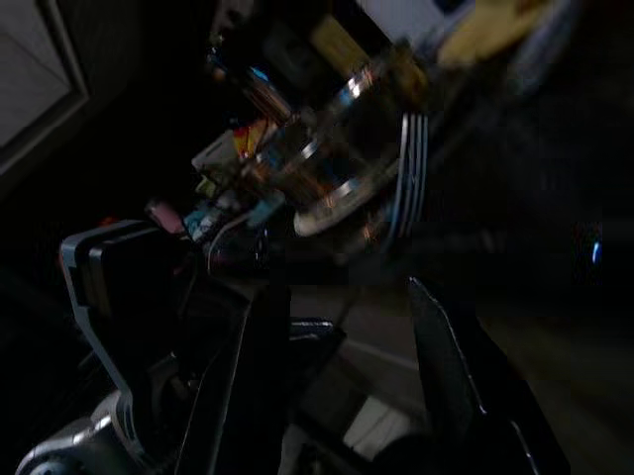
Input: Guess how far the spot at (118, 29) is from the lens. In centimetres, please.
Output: Roughly 87.8 cm.
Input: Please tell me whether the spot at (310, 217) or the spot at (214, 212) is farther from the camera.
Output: The spot at (214, 212), by depth.
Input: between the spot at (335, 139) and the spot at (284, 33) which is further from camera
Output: I'd go with the spot at (284, 33).
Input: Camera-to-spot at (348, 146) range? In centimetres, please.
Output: It's roughly 30.0 cm from the lens.
